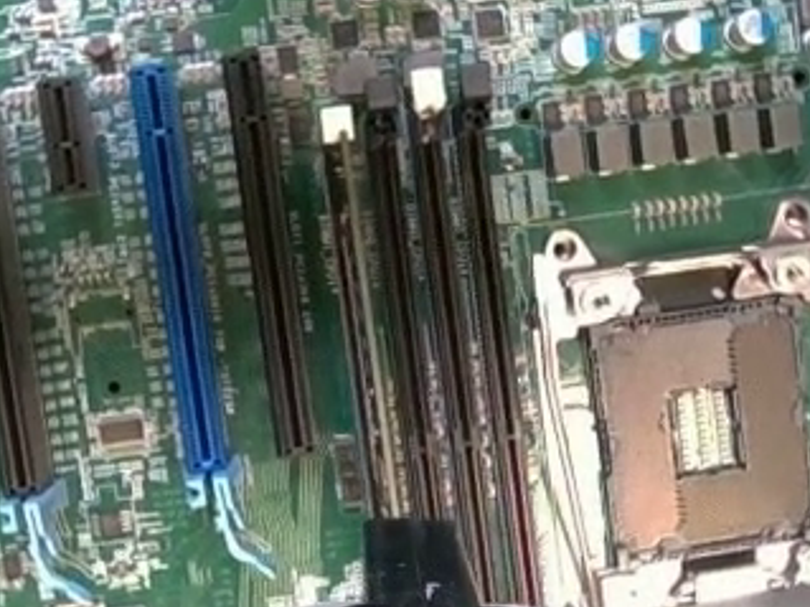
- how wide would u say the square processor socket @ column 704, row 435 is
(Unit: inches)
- 1.9 in
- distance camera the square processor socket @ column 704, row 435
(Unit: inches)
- 9.3 in
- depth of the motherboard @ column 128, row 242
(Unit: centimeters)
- 22.9 cm
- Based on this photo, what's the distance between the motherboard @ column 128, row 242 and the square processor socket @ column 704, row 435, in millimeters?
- 142 mm
